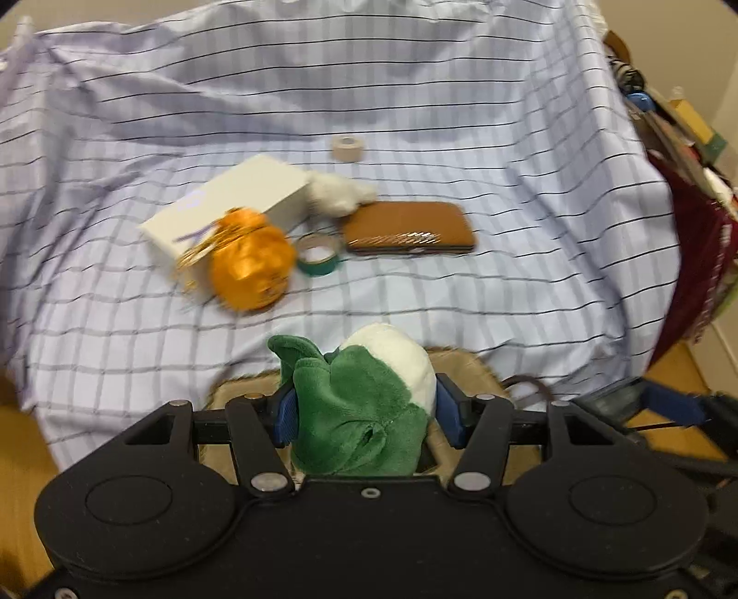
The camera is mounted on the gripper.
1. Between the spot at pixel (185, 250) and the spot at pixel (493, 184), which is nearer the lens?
the spot at pixel (185, 250)
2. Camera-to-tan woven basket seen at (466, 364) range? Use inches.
11.3 inches
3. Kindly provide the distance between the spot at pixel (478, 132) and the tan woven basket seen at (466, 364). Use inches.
16.2 inches
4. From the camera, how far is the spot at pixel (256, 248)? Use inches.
10.5 inches
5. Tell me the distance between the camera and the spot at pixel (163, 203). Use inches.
14.9 inches
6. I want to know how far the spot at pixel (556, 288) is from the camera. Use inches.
14.3 inches
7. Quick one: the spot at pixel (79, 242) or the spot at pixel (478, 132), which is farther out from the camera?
the spot at pixel (478, 132)
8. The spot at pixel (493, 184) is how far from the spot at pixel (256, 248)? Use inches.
14.9 inches
